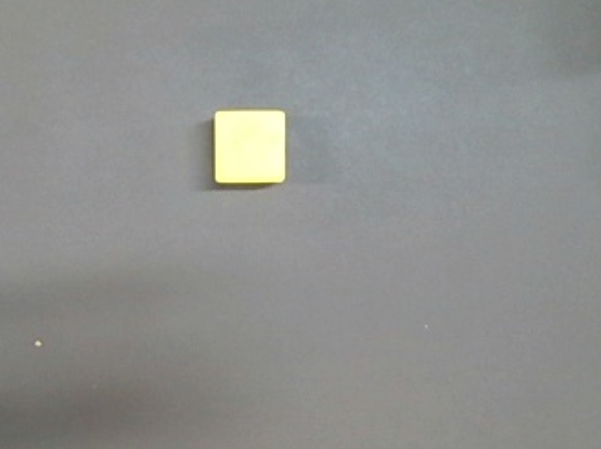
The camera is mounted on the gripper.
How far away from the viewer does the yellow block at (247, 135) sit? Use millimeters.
501mm
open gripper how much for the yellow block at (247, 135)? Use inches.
1.9in
